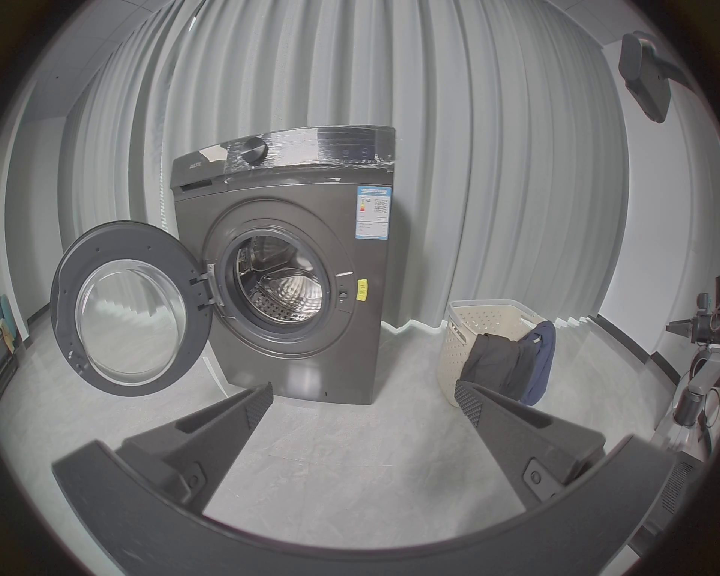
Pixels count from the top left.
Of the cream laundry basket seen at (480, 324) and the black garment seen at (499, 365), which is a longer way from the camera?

cream laundry basket

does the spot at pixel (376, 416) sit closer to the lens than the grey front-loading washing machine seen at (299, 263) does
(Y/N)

Y

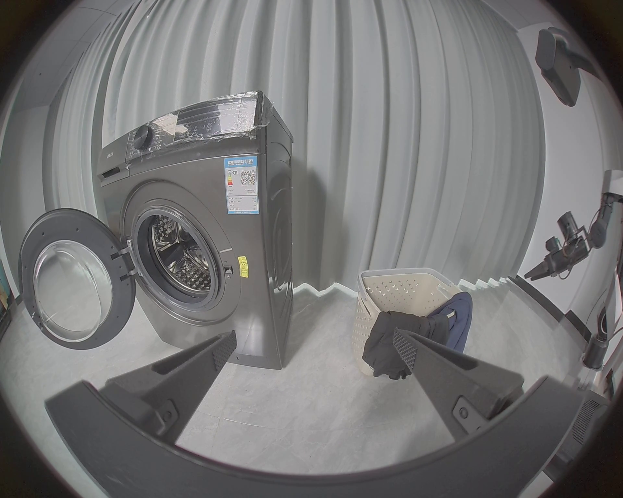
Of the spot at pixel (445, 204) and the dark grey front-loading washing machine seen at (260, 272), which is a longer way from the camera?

spot at pixel (445, 204)

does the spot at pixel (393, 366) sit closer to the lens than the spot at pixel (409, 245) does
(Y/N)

Y

